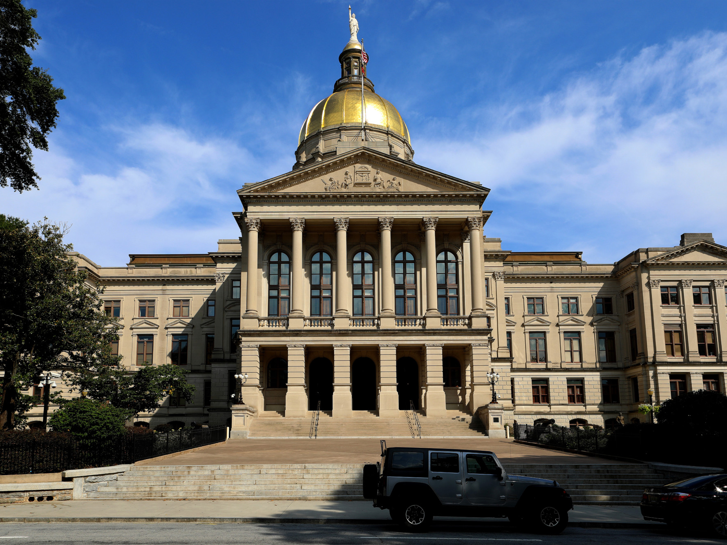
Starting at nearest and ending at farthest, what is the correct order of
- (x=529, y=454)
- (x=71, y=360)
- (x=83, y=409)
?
1. (x=83, y=409)
2. (x=529, y=454)
3. (x=71, y=360)

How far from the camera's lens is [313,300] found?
50890 mm

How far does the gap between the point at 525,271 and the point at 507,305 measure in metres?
3.89

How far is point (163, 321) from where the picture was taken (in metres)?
63.0

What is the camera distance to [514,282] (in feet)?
215

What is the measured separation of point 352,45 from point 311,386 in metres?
43.8

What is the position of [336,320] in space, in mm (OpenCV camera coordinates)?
(-1895, 3407, 47187)

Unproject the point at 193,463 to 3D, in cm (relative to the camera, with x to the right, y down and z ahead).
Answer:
(-635, 716, 2473)

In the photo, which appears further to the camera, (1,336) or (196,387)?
(196,387)

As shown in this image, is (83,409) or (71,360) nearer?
(83,409)

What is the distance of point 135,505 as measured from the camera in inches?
765

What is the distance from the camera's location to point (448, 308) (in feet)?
167

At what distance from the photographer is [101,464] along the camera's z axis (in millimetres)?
22445

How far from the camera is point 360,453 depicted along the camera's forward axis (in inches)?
1114

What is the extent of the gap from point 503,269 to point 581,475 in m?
40.5

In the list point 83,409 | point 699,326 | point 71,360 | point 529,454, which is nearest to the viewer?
point 83,409

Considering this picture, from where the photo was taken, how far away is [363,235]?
52.1 meters

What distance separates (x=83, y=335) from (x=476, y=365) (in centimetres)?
2572

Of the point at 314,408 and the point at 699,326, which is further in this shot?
the point at 699,326

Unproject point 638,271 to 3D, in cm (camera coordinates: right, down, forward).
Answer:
(2520, -10, 6160)

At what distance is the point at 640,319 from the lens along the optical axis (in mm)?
61513

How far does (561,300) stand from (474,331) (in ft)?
72.1

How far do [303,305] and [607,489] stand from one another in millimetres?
30082
